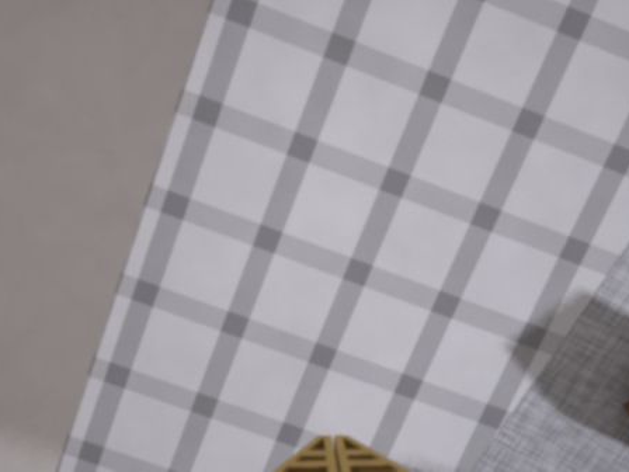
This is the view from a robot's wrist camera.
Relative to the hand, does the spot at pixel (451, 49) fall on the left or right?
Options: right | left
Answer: right
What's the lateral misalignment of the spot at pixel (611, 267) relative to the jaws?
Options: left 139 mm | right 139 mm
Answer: right 139 mm
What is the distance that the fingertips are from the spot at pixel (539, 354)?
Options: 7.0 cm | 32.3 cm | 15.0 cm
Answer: 15.0 cm
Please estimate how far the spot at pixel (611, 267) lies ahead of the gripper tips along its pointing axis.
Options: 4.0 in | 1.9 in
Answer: 4.0 in
